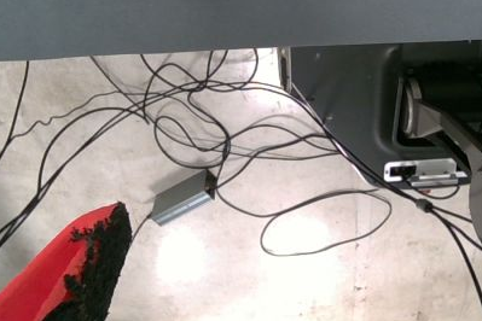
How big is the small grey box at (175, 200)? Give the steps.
Actual span ≈ 20.9 cm
Opposite edges: (153, 212), (215, 180)
Apparent span = sqrt((215 - 153)^2 + (212 - 180)^2) = 70 px
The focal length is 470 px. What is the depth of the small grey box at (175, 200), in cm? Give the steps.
Distance = focal length * actual span / apparent span = 470 * 20.9 / 70 = 140.3 cm
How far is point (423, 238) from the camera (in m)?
1.62
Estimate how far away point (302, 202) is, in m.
1.50
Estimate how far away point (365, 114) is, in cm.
94.8
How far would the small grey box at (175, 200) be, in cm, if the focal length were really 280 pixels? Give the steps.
Distance = focal length * actual span / apparent span = 280 * 20.9 / 70 = 83.6 cm
